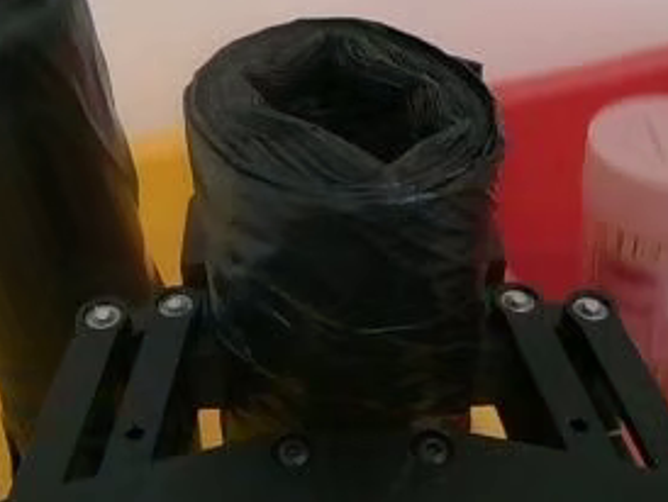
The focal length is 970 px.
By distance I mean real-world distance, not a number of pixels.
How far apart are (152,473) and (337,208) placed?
0.124 feet

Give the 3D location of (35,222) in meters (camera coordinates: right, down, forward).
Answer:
(-0.062, -0.006, 0.199)

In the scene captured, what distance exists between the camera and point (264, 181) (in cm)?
12.0

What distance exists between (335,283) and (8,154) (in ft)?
0.30

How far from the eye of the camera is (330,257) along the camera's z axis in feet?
0.41

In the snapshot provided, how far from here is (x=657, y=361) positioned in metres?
0.31

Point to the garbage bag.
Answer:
[340,132]

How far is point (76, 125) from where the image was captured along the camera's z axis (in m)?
0.20

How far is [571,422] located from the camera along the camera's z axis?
134mm

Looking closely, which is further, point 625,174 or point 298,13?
point 298,13

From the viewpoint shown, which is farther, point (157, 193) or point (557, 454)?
point (157, 193)

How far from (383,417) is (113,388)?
0.04 m

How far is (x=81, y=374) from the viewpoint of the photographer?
0.14 m

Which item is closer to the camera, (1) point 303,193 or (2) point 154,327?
(1) point 303,193

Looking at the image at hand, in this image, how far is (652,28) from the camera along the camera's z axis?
17.12 inches

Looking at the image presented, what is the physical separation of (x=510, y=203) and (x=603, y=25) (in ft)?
0.38

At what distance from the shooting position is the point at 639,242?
284mm

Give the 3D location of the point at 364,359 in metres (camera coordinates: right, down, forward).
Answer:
(0.004, 0.015, 0.136)
